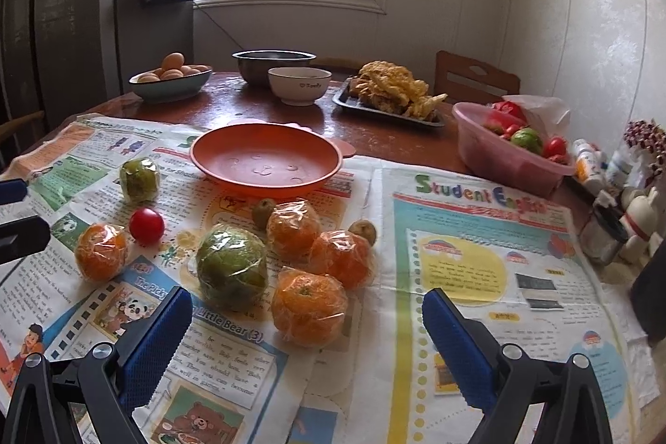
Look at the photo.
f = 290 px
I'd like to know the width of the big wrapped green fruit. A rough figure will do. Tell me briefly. Around 4 cm, I'd say.
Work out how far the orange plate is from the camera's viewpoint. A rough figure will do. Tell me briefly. Roughly 30 cm.
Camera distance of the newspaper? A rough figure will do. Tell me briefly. The camera is 24 cm from the newspaper.
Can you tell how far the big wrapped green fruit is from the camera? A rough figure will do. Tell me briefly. 15 cm, roughly.
